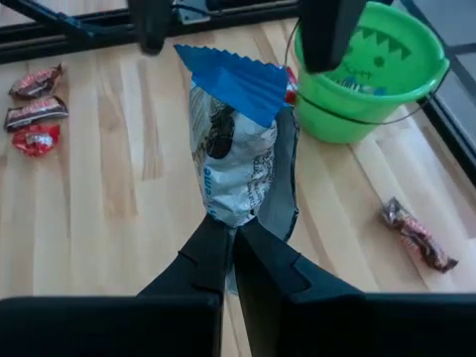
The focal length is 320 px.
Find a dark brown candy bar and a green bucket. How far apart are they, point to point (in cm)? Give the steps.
Dark brown candy bar: pixel (417, 239), depth ≈ 38.0 cm
Green bucket: pixel (391, 70), depth ≈ 43.3 cm
Offset across the image ≈ 21.7 cm
Depth offset = 43.3 − 38.0 = 5.3 cm
Straight-line distance = √(offset across the image² + depth offset²) = √(21.7² + 5.3²) = 22.3 cm
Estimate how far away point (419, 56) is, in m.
0.390
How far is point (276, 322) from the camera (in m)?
0.066
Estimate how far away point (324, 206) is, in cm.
42.1
